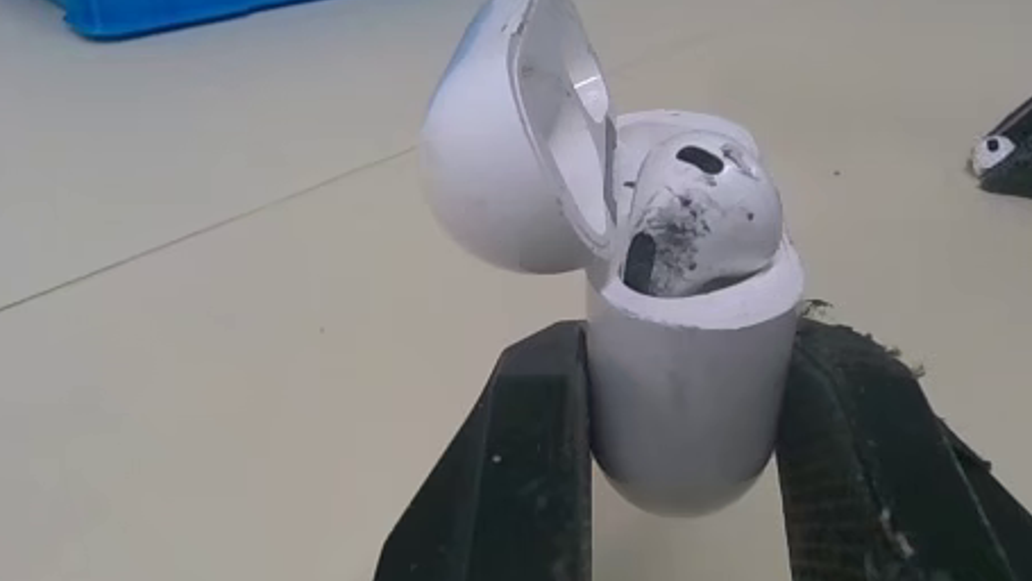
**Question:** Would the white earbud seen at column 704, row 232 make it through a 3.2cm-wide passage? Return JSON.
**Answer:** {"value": true}

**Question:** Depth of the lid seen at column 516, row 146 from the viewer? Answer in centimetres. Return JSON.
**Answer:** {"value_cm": 8}

